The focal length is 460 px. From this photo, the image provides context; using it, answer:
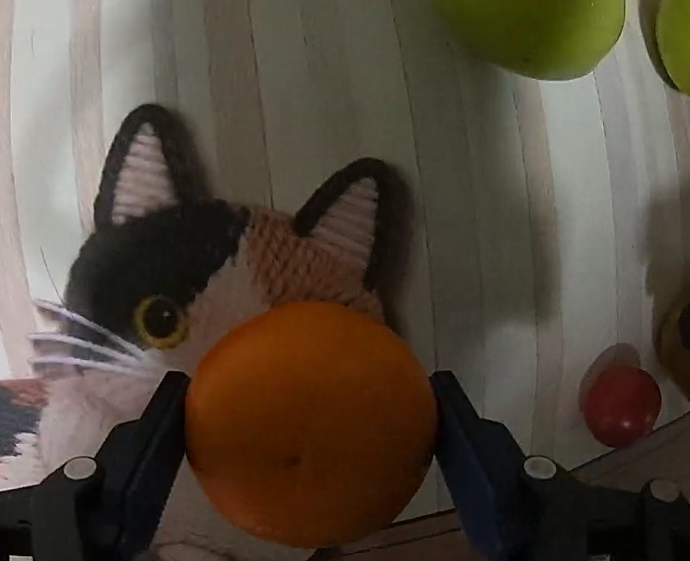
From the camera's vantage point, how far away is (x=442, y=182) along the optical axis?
132 millimetres

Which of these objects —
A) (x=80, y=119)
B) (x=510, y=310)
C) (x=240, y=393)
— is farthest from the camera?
(x=510, y=310)

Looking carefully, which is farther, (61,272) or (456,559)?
(456,559)

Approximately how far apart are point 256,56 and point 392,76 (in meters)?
0.041

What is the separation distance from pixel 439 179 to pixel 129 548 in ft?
0.401

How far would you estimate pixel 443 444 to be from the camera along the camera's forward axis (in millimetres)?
100

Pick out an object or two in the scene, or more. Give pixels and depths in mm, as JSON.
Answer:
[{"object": "knitted cat toy", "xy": [185, 274], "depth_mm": 123}, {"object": "orange", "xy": [309, 422], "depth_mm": 88}]

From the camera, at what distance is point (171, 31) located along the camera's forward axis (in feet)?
0.367

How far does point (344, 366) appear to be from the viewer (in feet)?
0.304

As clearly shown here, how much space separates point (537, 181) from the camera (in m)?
0.138

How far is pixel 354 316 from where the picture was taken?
0.340ft

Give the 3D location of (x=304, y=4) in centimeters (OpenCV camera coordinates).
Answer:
(-1.1, -8.2, 11.8)

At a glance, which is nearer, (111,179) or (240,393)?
(240,393)

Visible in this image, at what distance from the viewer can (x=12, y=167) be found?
109 mm

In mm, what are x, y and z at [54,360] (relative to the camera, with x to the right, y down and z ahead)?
(-90, 26, 119)

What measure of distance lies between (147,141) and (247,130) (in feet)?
0.096

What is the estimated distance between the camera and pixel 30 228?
113 mm

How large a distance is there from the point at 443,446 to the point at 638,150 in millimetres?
135
